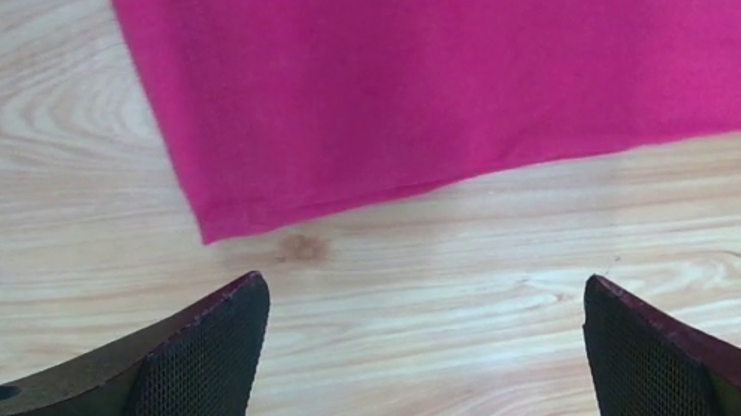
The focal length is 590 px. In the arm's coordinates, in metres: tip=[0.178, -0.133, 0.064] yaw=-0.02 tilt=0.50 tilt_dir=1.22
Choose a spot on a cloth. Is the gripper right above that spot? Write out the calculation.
Cloth: at (360, 26)
Where the gripper would land: (395, 210)
Error right in the image ≈ -0.010 m
Error up in the image ≈ 0.061 m
Image right, in the arm's axes = (cos(yaw), sin(yaw)) = (cos(-0.02), sin(-0.02)) = (1.000, -0.020)
Image up, in the arm's axes = (-sin(yaw), cos(yaw)) = (0.020, 1.000)
Move = error right * image right + error up * image up = -0.010 * (1.000, -0.020) + 0.061 * (0.020, 1.000) = (-0.009, 0.061) m
New position = tip + move = (0.178, -0.133) + (-0.009, 0.061) = (0.169, -0.072) m
Distance to move = sqrt((-0.009)^2 + 0.061^2) = 0.062 m
Lined up (within 0.02 m)? 0.062 >= 0.02, so no
